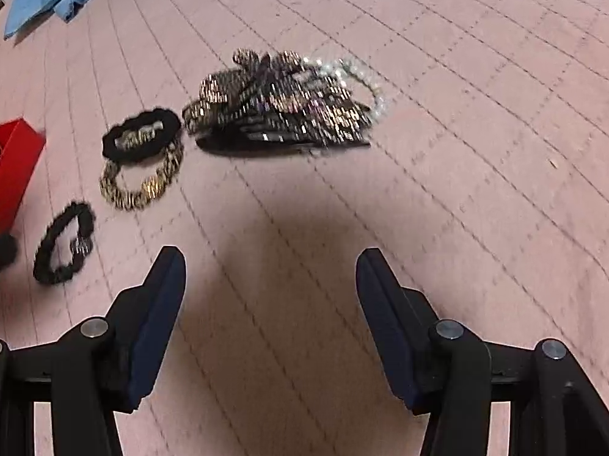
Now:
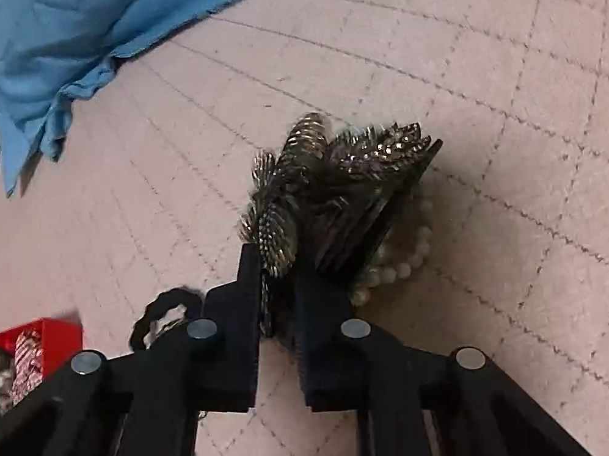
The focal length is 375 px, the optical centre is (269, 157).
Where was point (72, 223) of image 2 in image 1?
[67, 65]
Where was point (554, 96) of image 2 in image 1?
[472, 59]
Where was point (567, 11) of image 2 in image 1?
[503, 23]
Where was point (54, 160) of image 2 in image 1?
[65, 19]
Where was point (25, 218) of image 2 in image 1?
[13, 61]
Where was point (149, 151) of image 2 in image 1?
[167, 24]
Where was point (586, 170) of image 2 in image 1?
[478, 101]
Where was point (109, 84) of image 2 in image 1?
out of view
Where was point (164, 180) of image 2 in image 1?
[173, 43]
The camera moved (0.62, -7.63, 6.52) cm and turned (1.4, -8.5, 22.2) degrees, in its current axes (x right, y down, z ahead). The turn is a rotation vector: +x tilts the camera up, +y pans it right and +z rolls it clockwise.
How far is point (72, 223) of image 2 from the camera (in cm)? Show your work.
Same point in image 1: (67, 65)
Lens distortion: too large to triangulate
Estimated depth ~ 33.1 cm
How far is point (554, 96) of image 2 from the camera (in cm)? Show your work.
Same point in image 1: (472, 59)
Lens distortion: too large to triangulate
Estimated depth ~ 11.4 cm
